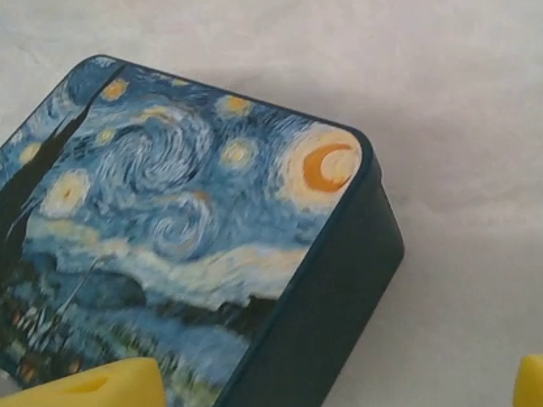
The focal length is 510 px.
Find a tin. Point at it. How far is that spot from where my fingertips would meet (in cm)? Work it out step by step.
Where the fingertips would meet: pixel (337, 384), depth ≈ 9.3 cm
Tin: pixel (166, 256), depth ≈ 17.1 cm
Ahead = object depth − fingertip depth = 17.1 − 9.3 = 7.8 cm
Right of the fingertips ≈ -5.6 cm
Down from the fingertips ≈ -1.3 cm
Straight-line distance = √(ahead² + right² + down²) = √(7.8² + (-5.6)² + (-1.3)²) = 9.7 cm
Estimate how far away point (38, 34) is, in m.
0.438
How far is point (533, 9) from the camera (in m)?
0.275
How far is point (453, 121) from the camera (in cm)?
25.4
